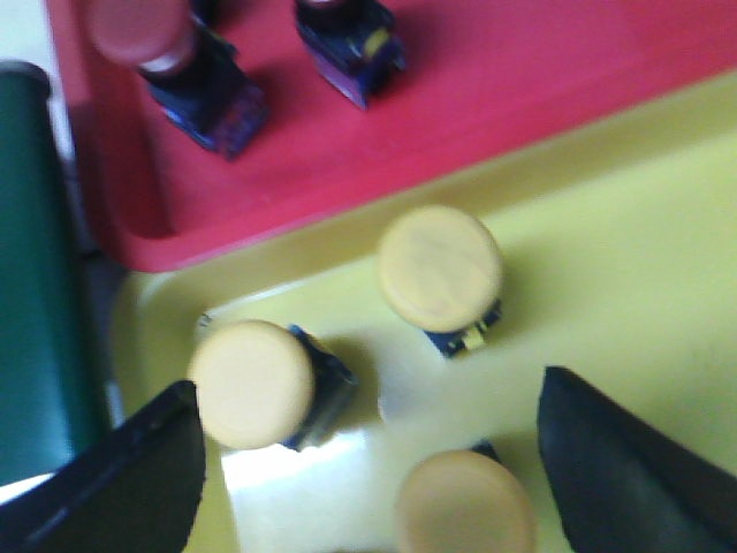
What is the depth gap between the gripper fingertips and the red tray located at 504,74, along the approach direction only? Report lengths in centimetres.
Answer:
17.8
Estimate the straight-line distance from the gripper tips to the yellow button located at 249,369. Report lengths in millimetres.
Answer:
64
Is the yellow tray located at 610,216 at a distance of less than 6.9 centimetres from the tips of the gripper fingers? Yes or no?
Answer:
No.
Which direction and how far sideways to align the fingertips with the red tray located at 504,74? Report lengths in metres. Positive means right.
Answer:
+0.060
